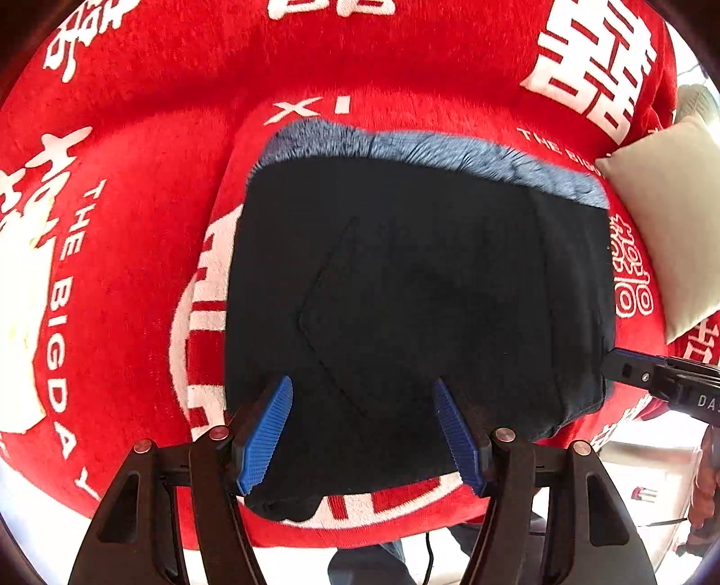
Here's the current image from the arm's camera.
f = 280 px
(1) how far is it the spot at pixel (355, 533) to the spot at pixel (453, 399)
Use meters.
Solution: It comes to 0.164 meters.
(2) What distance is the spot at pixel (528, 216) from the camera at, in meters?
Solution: 0.143 meters.
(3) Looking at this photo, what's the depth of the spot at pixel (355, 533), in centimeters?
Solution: 16.3 centimeters.
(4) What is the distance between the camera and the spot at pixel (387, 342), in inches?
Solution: 4.6 inches or so.
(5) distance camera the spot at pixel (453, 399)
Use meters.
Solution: About 0.094 meters.
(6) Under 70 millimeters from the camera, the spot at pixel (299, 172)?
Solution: Nope.
